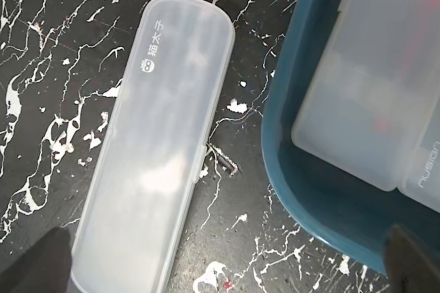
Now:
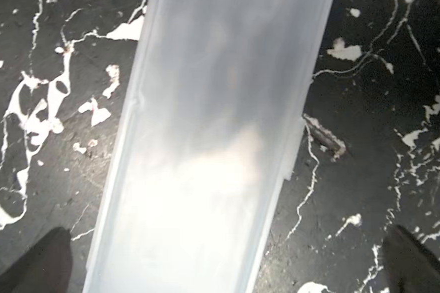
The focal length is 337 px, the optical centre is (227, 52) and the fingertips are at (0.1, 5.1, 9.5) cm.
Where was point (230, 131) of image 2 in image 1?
[167, 154]
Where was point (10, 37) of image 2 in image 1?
[51, 94]
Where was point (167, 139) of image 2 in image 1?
[130, 158]
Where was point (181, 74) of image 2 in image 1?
[140, 118]
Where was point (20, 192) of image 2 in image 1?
[44, 189]
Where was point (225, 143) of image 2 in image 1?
[164, 162]
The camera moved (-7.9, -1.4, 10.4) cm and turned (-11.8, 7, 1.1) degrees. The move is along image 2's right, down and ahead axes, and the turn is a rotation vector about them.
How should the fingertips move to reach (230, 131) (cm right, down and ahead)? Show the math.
In image 1: (167, 154)
Lens distortion: small
Corrected for the turn = (167, 154) rotated by (11.8, -7, -1.1) degrees = (128, 85)
Shift in x = 128 - 230 = -102 px
Pixels from centre = 128 - 227 = -99 px
Depth = (focal length * move right - pixels from centre * move ahead) / shift = (337 * (-7.9) - (-99) * 10.4) / (-102) = (-2662.3 - (-1029.6)) / (-102) = -1632.7 / (-102) = 16.0 cm
Right of the camera: about 0.1 cm
Down from the camera: about 3.5 cm
Offset = (right, down, depth) - fingertips = (0.1, 3.5, 16.0) - (0.1, 5.1, 9.5) = (0.0, -1.6, 6.5) cm
Would the fingertips close on that exact spot? no
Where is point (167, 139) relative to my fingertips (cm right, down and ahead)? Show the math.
In image 1: (130, 158)
Lens distortion: small
Corrected for the turn = (130, 158) rotated by (11.8, -7, -1.1) degrees = (90, 90)
Shift in x = 90 - 167 = -77 px
Pixels from centre = 90 - 227 = -137 px
Depth = (focal length * move right - pixels from centre * move ahead) / shift = (337 * (-7.9) - (-137) * 10.4) / (-77) = (-2662.3 - (-1424.8)) / (-77) = -1237.5 / (-77) = 16.1 cm
Right of the camera: about -2.9 cm
Down from the camera: about 3.9 cm
Offset = (right, down, depth) - fingertips = (-2.9, 3.9, 16.1) - (0.1, 5.1, 9.5) = (-3.0, -1.2, 6.6) cm
Would the fingertips close on that exact spot? no
